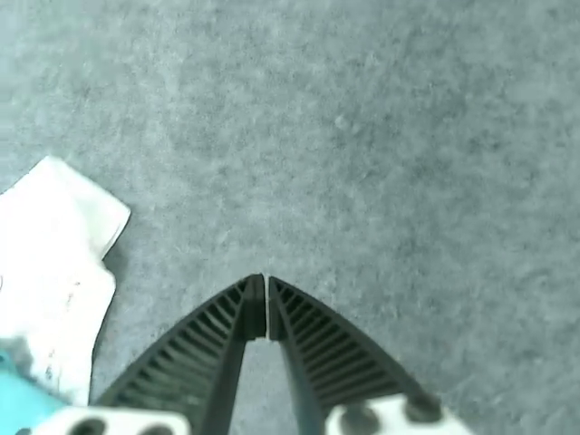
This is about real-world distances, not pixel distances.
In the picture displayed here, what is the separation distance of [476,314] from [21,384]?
267mm

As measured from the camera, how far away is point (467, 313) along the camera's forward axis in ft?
0.835

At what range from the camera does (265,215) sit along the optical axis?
0.249m

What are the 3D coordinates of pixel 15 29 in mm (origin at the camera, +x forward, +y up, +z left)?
(240, 112, 161)

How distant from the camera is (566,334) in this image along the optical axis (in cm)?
25.7

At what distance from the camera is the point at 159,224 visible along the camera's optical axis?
9.75 inches

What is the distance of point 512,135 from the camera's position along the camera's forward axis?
24.9 centimetres

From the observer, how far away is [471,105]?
248mm

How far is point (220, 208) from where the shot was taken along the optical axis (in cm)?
24.8

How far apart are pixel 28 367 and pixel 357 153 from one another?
233 mm

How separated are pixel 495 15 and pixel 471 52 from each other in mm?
26

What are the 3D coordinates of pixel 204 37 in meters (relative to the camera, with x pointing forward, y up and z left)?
(0.242, 0.107, 0.050)

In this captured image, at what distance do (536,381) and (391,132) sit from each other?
181 mm

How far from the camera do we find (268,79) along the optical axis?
0.244 m

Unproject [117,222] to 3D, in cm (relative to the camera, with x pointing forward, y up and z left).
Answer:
(24.1, -0.2, 10.0)

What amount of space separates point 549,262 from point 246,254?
188mm

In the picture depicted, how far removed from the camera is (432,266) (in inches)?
9.94

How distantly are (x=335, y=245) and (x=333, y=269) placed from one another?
15 millimetres

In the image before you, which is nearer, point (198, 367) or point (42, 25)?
point (198, 367)

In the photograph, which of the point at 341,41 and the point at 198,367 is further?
the point at 341,41

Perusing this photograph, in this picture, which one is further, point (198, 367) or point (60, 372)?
point (60, 372)
